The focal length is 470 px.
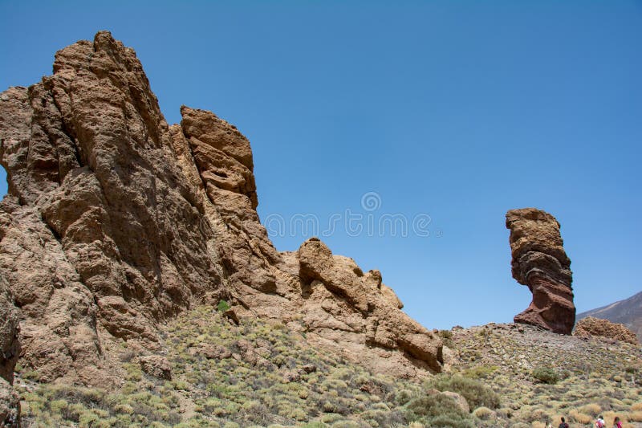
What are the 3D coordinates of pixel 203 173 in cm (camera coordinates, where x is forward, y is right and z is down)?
(2897, -724, -252)

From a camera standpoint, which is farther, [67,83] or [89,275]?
[67,83]

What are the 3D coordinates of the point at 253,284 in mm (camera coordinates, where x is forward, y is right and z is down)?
(25562, -3682, 3835)

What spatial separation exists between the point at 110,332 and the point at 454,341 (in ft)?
93.8

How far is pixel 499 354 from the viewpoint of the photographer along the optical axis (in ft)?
109

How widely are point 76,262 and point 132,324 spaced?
2.86m

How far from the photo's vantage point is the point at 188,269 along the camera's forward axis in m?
22.5

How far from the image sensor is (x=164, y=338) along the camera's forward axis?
1819 cm

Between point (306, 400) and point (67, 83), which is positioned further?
point (67, 83)

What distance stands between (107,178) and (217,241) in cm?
858

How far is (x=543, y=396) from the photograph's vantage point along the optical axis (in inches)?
944

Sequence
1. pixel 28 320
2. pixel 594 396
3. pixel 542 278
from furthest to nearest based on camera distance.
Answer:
pixel 542 278
pixel 594 396
pixel 28 320

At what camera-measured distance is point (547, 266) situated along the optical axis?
136 ft

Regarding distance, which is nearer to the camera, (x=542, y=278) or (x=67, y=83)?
(x=67, y=83)

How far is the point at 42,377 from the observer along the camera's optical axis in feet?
40.2

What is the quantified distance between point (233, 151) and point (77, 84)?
11.3 metres

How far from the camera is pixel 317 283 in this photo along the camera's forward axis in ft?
88.7

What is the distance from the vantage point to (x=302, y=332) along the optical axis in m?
24.2

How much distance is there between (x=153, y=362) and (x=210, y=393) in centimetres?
218

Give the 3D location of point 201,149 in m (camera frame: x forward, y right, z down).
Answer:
(29.45, -7.46, -4.02)

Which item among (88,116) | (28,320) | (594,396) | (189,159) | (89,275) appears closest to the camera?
(28,320)

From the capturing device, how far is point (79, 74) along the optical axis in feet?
69.8

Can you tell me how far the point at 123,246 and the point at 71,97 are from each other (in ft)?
23.6
